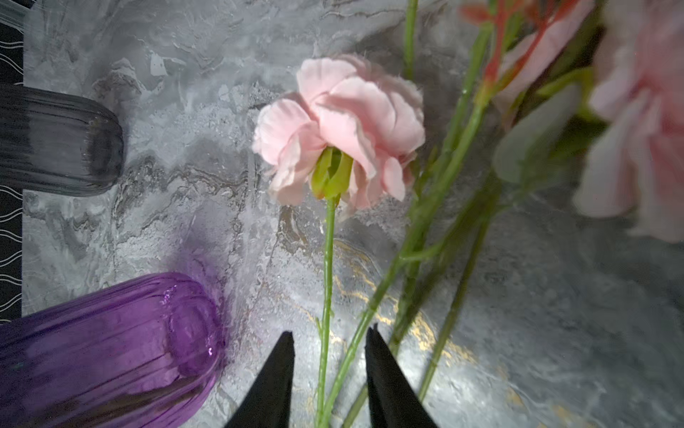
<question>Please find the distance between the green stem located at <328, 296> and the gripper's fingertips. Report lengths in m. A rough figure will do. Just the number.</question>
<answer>0.05</answer>
